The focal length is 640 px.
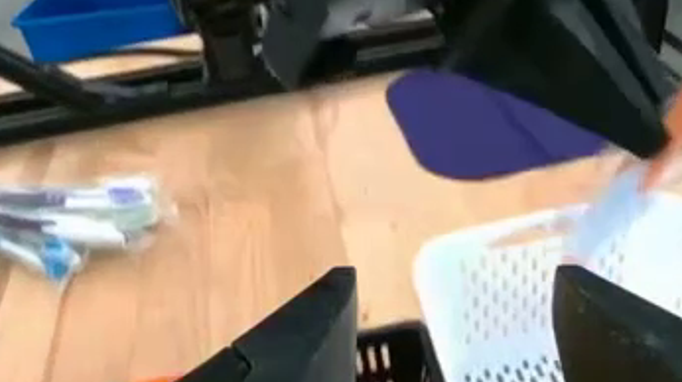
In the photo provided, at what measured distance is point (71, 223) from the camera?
0.46m

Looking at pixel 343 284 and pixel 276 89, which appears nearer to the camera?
pixel 343 284

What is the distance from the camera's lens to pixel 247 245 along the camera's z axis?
45.4 centimetres

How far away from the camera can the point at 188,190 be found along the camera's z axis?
0.52 m

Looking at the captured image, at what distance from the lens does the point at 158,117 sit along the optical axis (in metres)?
0.61

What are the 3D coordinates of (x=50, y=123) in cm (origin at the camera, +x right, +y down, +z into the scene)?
(-26.5, -6.3, 60.2)

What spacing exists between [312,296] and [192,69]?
22.92 inches

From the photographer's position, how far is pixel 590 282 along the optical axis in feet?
0.31

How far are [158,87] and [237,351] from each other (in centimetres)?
57.9

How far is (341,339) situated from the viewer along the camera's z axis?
0.286 feet

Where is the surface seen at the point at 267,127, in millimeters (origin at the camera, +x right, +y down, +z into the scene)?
(-65, -58, 578)

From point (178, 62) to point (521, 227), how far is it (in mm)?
468

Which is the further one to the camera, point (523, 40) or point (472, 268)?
point (472, 268)

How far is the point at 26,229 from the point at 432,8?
14.53 inches

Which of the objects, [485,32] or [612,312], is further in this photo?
[485,32]

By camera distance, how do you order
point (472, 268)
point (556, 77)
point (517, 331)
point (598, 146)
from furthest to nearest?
point (598, 146) > point (517, 331) > point (472, 268) > point (556, 77)

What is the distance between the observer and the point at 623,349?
0.250 feet

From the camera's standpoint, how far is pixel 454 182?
0.48 metres

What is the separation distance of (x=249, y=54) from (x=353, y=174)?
17.8 cm

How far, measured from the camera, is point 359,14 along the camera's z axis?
18.2 centimetres

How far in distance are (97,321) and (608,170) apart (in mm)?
372

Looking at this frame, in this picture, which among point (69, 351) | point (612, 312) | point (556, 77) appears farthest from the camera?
point (69, 351)

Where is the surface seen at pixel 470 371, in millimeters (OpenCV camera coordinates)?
(71, 98, 342)
